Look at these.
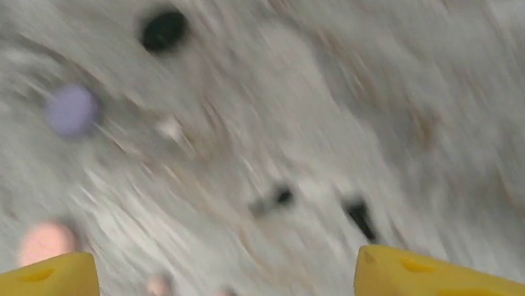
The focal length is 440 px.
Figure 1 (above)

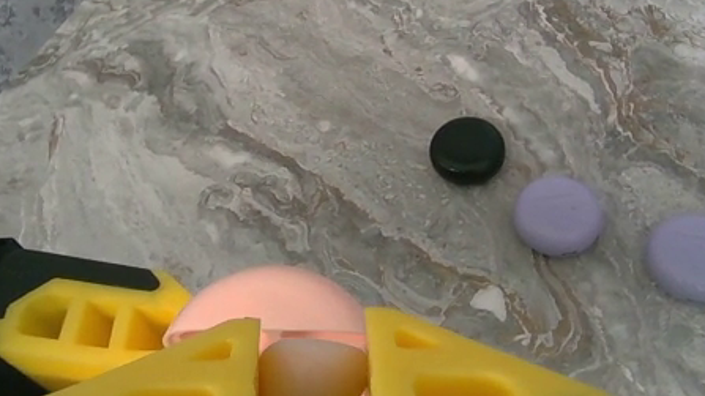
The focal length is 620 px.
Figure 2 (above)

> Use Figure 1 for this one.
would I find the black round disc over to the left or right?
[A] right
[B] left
[B] left
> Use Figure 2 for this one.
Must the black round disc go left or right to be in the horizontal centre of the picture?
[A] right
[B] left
[B] left
